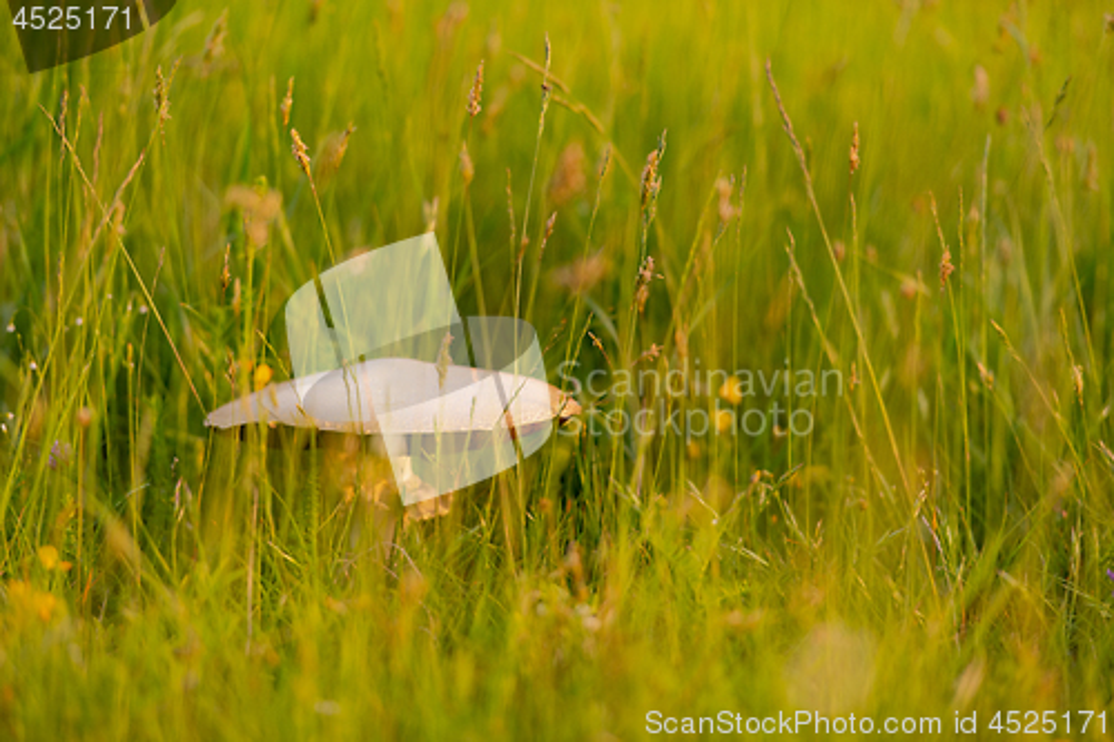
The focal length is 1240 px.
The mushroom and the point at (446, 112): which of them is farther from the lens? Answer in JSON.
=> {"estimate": "point at (446, 112)"}
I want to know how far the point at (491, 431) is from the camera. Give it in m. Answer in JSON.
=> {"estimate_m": 0.673}
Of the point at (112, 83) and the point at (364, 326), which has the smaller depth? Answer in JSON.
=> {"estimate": "point at (364, 326)"}
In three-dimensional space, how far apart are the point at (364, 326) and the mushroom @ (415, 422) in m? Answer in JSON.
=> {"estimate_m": 0.086}
